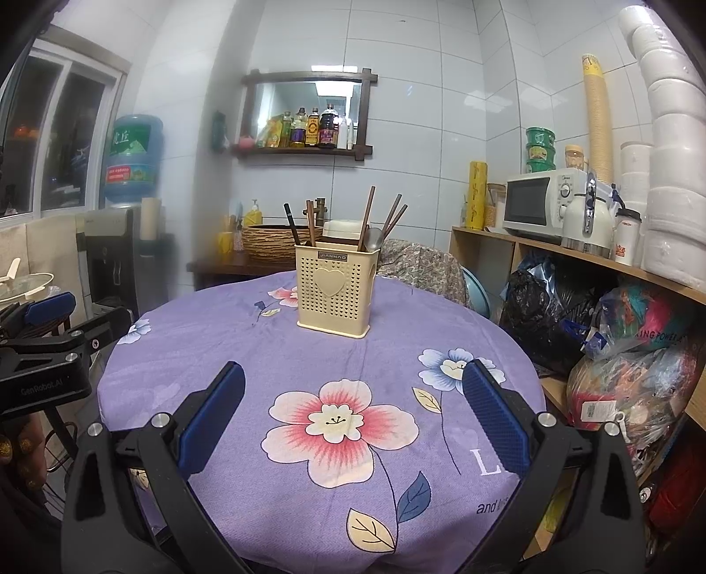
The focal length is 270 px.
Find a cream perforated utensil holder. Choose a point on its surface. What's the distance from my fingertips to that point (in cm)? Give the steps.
Where the fingertips would meet: pixel (355, 360), depth ≈ 12.9 cm
Cream perforated utensil holder: pixel (334, 276), depth ≈ 45.8 cm
Forward = object depth - fingertip depth = 45.8 - 12.9 = 32.9 cm
Right of the fingertips ≈ -3.3 cm
Down from the fingertips ≈ -5.2 cm
Distance = sqrt(forward^2 + right^2 + down^2) = sqrt(32.9^2 + (-3.3)^2 + (-5.2)^2) = 33.5 cm
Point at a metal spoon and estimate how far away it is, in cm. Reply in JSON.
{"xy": [373, 239], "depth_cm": 48.3}
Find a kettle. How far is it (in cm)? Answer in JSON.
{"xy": [579, 216], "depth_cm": 53.3}
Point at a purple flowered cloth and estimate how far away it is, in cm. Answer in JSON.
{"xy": [354, 457], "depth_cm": 22.4}
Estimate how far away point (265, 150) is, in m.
1.26
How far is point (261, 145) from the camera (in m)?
1.23
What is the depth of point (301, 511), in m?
0.16
